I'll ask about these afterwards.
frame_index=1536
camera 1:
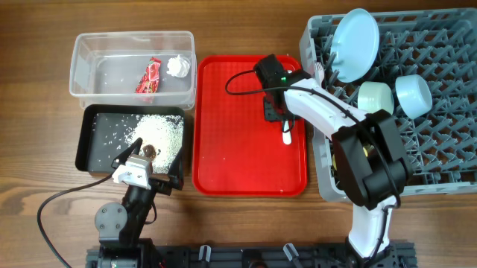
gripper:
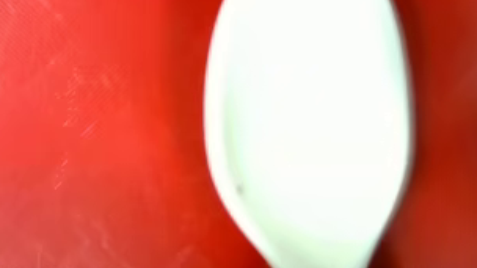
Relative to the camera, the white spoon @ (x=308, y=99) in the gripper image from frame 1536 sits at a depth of 82 mm.
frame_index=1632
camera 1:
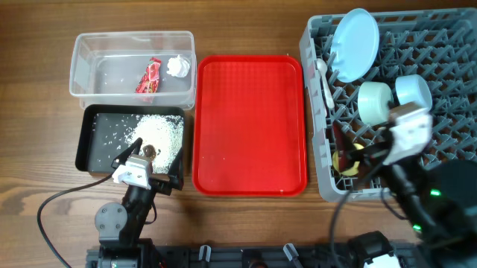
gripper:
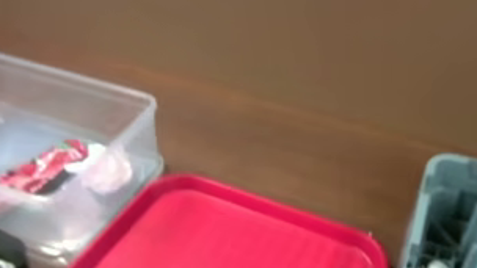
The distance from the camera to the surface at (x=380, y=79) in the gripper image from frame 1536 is 81 mm.
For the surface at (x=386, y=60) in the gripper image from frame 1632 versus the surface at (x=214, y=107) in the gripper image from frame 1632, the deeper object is the surface at (x=214, y=107) in the gripper image from frame 1632.
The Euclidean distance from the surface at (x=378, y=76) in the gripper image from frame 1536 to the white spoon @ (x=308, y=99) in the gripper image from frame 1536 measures 12 mm.
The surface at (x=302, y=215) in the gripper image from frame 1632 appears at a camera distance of 571 mm.
